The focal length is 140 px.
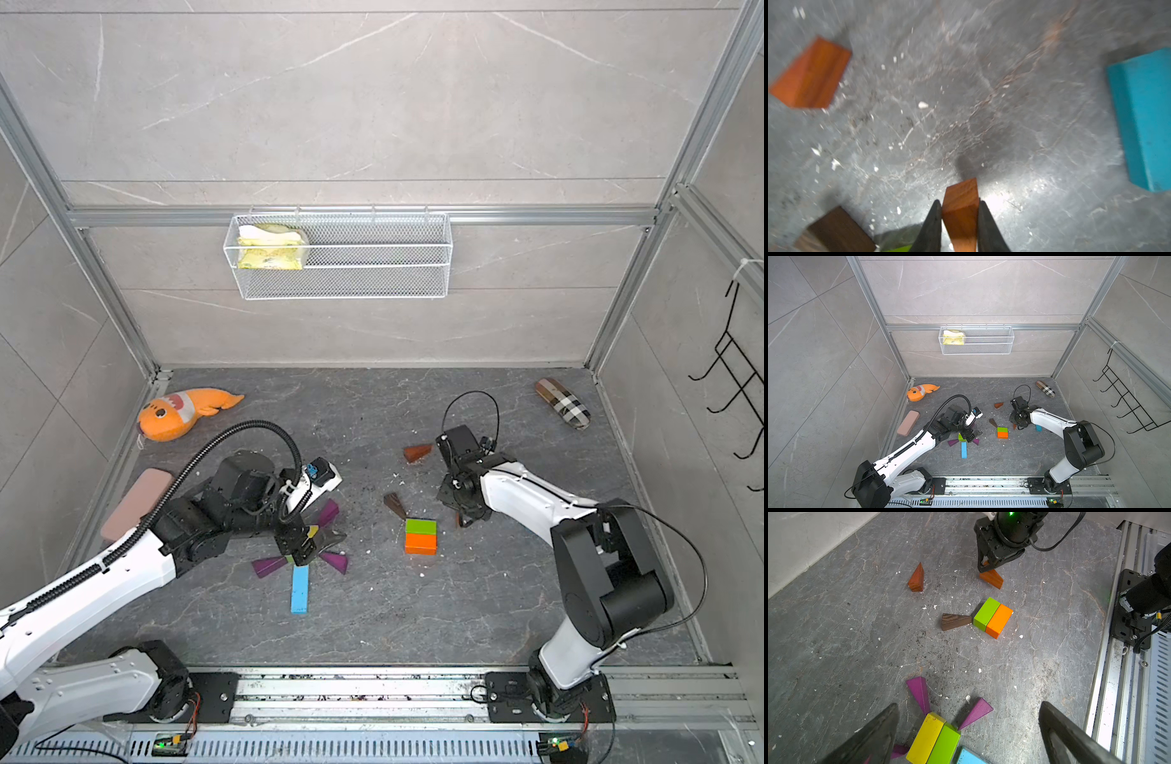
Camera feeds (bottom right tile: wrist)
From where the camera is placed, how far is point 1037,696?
257 mm

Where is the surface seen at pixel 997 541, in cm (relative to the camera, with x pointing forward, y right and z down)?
(22.2, 4.4, -13.4)

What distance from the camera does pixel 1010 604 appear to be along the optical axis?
1.081ft

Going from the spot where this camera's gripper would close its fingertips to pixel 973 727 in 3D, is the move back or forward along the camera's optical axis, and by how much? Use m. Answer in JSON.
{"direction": "forward", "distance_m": 0.143}

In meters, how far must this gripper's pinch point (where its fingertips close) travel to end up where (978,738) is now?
0.179

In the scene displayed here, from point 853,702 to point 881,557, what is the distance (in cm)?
33.5

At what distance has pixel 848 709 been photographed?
24.6 centimetres

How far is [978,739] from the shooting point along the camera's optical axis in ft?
0.761

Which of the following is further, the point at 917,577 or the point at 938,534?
the point at 938,534

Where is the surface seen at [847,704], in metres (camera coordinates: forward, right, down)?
(0.249, -0.215, 0.121)

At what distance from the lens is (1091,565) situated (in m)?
0.380

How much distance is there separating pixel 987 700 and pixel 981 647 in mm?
93

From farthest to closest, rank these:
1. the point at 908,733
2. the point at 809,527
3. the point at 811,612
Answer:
the point at 809,527
the point at 811,612
the point at 908,733

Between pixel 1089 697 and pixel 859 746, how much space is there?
1.114ft

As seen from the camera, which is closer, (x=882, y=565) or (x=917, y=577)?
(x=917, y=577)

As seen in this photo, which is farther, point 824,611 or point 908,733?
point 824,611

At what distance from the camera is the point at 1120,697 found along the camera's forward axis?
0.260 meters

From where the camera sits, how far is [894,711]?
8.9 centimetres

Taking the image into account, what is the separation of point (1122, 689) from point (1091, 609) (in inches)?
6.38

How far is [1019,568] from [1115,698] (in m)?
0.322

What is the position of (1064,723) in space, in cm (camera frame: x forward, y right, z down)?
(7.2, 4.9, 4.4)

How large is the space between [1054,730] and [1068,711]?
0.752ft

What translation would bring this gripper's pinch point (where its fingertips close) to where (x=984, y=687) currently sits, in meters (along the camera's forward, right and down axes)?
(0.167, 0.029, 0.046)

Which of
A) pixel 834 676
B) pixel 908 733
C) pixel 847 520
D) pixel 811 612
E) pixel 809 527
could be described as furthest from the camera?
pixel 847 520

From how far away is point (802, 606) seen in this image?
1.053ft

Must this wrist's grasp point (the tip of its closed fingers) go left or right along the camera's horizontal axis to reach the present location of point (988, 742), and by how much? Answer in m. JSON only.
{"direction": "right", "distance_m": 0.032}

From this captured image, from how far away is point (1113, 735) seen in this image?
23.8cm
